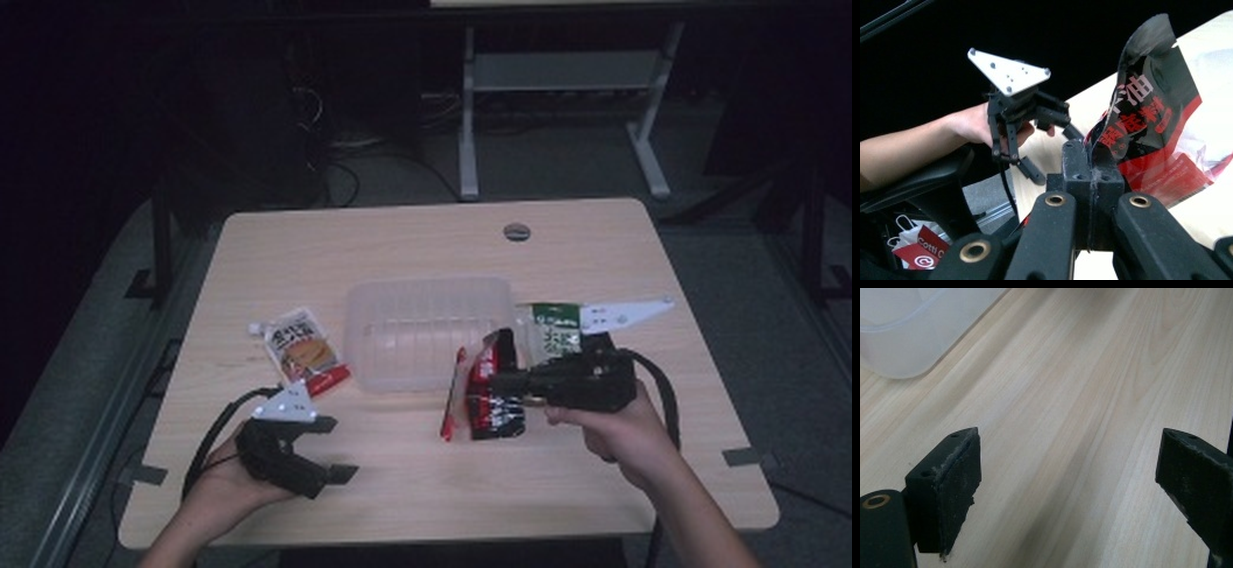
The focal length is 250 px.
From where this photo was taken, how far away is the packet at pixel (1152, 124)? [centimeters] Number only. Answer: 11.8
What is the true 3D distance from point (963, 27) to the packet at pixel (1152, 124)? [centimeters] Number only. Answer: 106.0
So how far away from us is point (880, 253) in this picture? [centimeters] Number only. Answer: 110.0
Which of point (900, 135) and point (1035, 218) is at the greater distance from the camera? Answer: point (900, 135)
What is the depth value of point (963, 27)? [centimeters] Number only. Answer: 100.8
Could you estimate how far point (990, 42) is from the camera? [centimeters] Number only. Answer: 105.2
